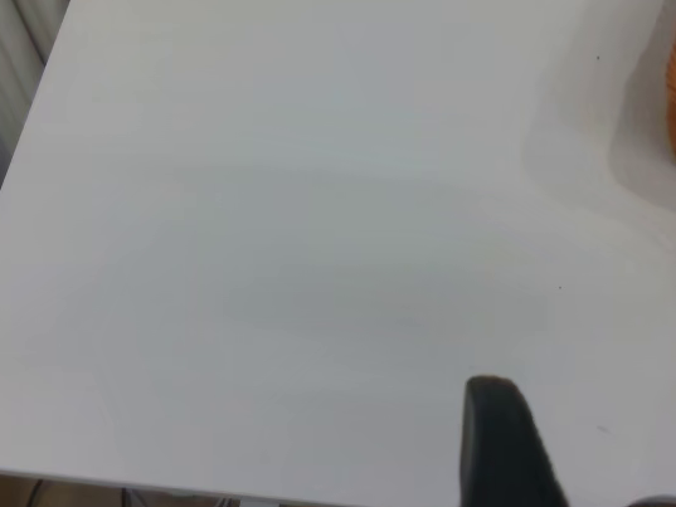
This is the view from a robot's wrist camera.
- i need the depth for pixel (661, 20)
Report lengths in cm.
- 62 cm or so.
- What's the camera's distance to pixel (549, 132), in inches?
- I'd say 23 in.
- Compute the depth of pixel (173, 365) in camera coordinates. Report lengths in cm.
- Its depth is about 50 cm.
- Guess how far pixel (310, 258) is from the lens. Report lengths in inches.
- The camera is 21 in from pixel (310, 258).
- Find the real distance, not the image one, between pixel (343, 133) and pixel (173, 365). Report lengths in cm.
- Around 21 cm, point to point.
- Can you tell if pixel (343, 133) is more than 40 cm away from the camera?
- yes
